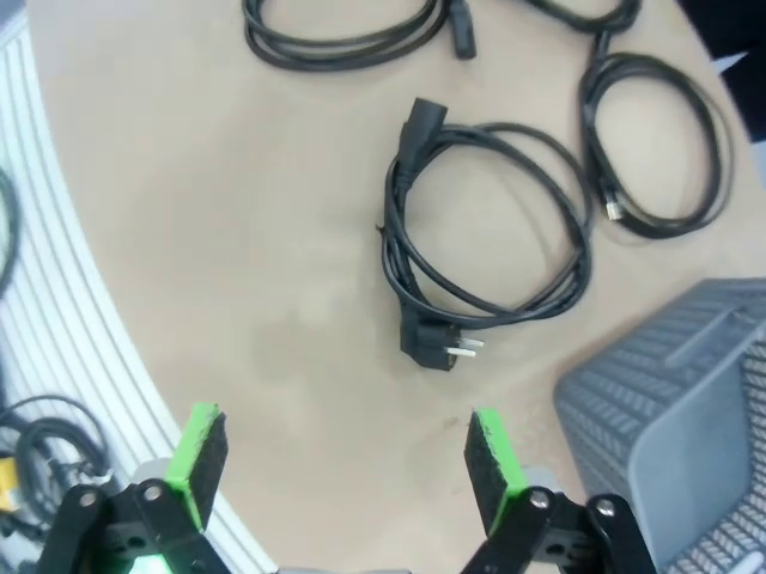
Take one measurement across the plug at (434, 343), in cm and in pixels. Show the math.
Real size ~ 3.2 cm
Edge pixels: (425, 368), (443, 322)
Size in the image = sqrt((443 - 425)**2 + (368 - 322)**2) = 49 px
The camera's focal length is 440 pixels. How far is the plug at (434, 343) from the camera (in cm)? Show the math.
Depth = focal length * real size / size in the image = 440 * 3.2 / 49 = 28.7 cm
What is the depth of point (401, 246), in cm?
28.3
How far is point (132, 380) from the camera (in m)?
0.440
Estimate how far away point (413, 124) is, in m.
0.259
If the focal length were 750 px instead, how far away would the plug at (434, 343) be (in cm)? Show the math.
Depth = focal length * real size / size in the image = 750 * 3.2 / 49 = 49.0 cm
